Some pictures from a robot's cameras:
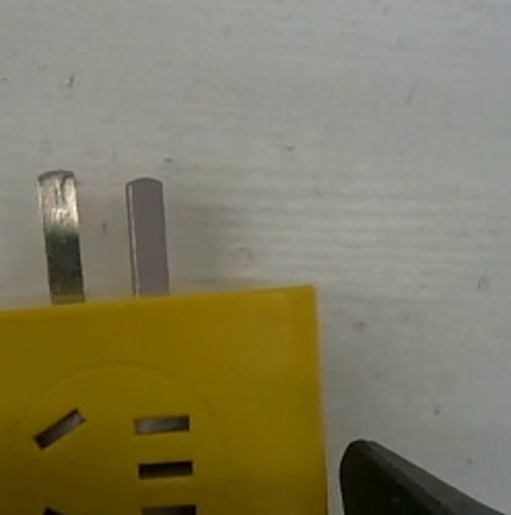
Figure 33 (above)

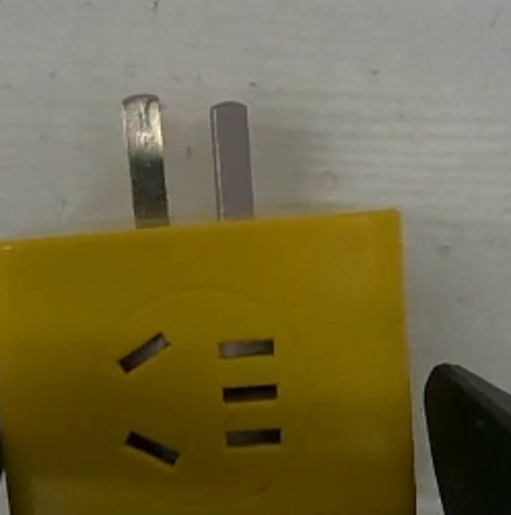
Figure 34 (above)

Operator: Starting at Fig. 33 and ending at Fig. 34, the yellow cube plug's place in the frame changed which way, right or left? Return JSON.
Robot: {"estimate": "right"}
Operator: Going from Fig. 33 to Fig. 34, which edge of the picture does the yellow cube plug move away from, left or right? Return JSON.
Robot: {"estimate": "left"}
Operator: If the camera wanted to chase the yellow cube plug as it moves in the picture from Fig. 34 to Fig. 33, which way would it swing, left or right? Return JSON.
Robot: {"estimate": "left"}
